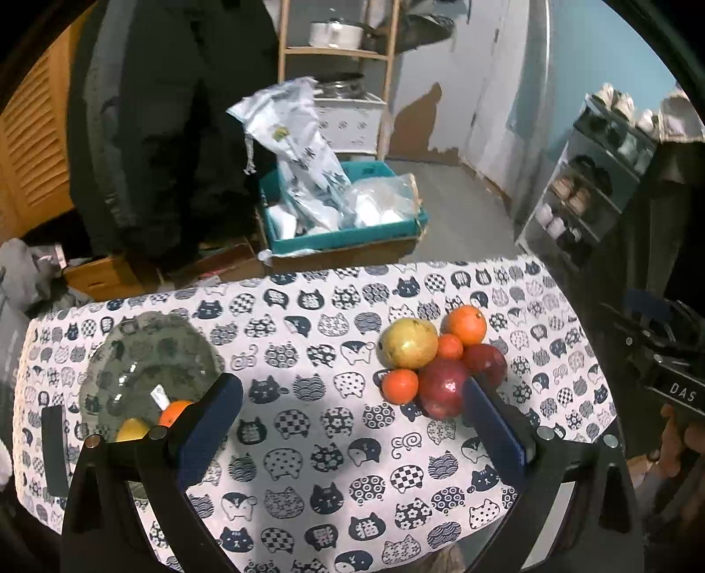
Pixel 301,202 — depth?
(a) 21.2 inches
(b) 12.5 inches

(a)

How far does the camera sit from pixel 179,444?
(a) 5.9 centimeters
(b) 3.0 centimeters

(a)

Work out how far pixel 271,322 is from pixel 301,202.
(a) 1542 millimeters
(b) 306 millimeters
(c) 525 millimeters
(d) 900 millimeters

(b)

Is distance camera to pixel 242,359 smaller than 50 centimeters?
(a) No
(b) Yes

(b)

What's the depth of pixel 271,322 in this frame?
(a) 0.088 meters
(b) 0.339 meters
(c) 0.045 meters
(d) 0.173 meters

(b)

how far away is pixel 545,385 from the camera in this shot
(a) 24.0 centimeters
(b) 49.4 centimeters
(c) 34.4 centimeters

(c)

